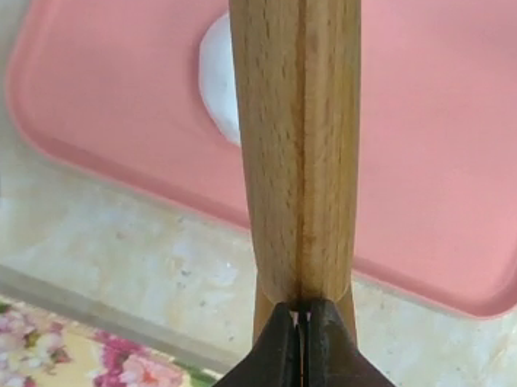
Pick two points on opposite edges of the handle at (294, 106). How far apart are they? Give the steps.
Real size ~ 2.4 cm
Endpoints: (238, 108), (358, 105)
Apparent size = sqrt((358 - 238)**2 + (108 - 105)**2) = 120 px
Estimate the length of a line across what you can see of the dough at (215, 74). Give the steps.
Real size ~ 5.1 cm
Endpoints: (211, 25), (221, 132)
Apparent size = sqrt((221 - 211)**2 + (132 - 25)**2) = 107 px
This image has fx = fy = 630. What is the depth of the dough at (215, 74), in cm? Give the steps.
Depth = focal length * real size / apparent size = 630 * 5.1 / 107 = 30.0 cm
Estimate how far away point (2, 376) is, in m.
0.32
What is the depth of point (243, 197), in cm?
33.4
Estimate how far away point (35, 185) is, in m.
0.31
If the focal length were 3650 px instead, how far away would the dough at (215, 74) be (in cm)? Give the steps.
Depth = focal length * real size / apparent size = 3650 * 5.1 / 107 = 174.0 cm
